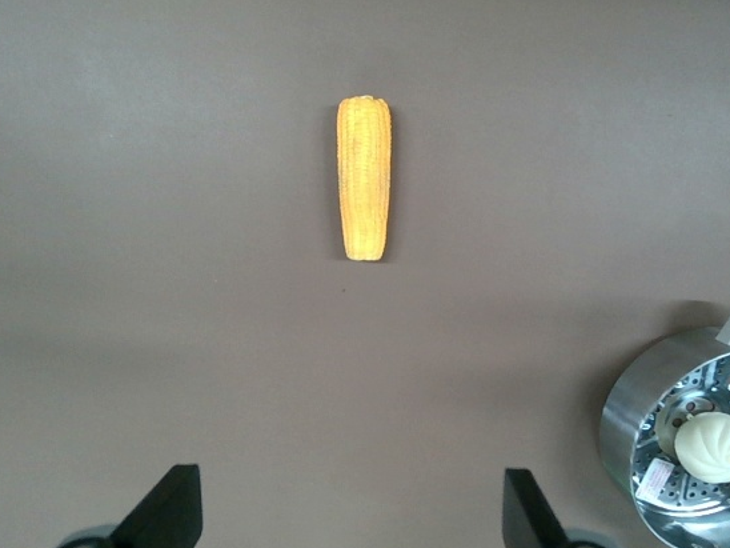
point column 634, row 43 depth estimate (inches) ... 20
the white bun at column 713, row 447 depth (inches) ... 21
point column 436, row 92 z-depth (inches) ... 20
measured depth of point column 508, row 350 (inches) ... 22
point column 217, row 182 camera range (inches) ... 21
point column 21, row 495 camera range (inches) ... 23
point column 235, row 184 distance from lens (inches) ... 21
